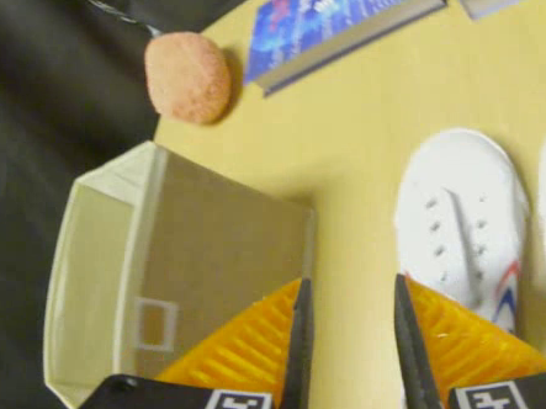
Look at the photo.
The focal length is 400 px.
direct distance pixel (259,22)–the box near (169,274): 18 in
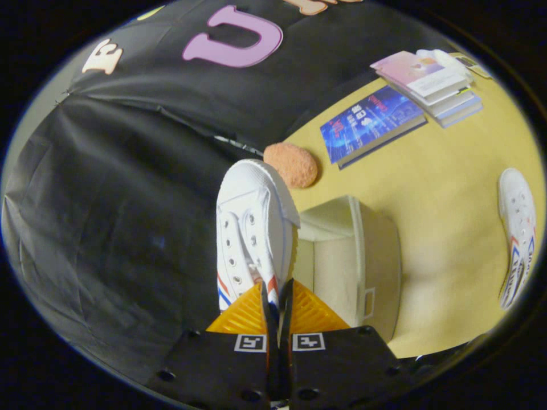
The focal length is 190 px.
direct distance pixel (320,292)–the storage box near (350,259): 4 in
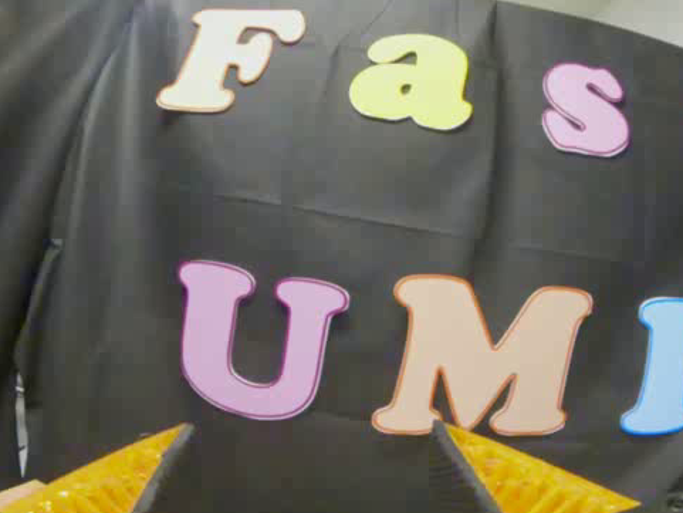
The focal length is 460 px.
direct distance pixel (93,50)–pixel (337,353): 40 in
